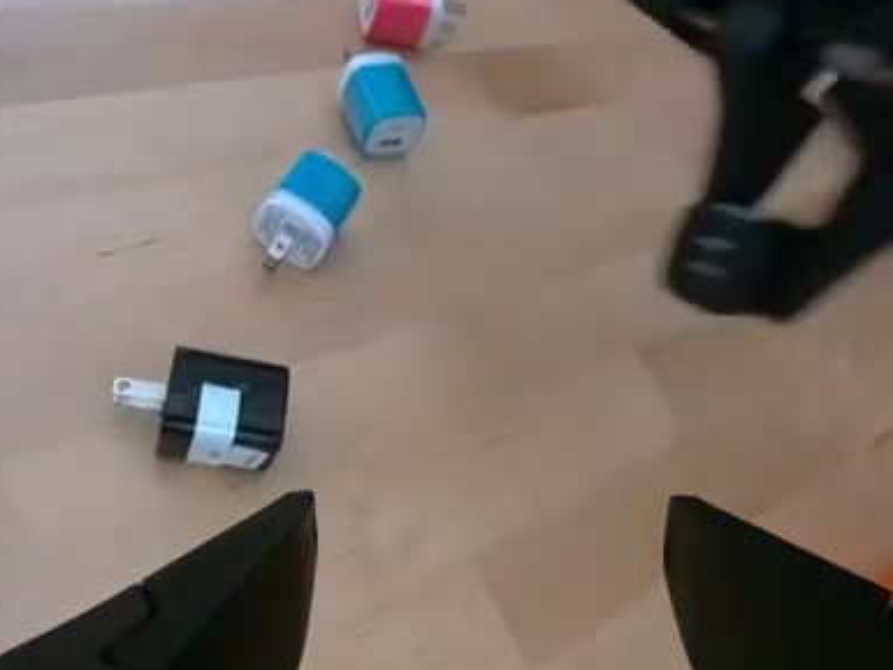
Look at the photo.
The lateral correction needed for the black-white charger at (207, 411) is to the left.
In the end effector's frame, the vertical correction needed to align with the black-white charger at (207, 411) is 0.031 m down.
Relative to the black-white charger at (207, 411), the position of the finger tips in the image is lower.
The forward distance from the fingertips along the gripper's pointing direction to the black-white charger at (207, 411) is 0.127 m.
